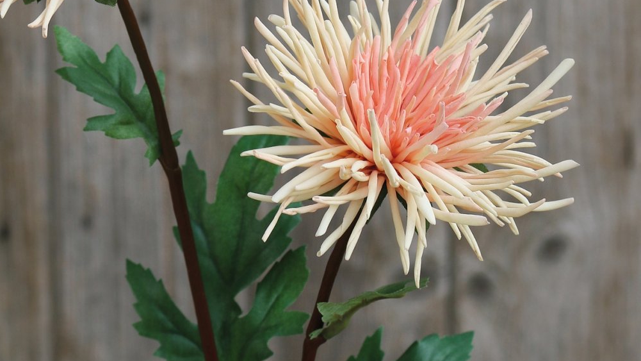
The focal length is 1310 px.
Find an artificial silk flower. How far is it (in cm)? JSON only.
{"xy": [398, 117], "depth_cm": 42.8}
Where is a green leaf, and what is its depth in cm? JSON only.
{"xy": [244, 260], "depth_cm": 52.5}
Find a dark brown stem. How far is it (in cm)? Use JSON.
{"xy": [182, 231], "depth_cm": 47.7}
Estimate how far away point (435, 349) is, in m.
0.52
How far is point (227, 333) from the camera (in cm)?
52.7
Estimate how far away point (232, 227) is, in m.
0.52
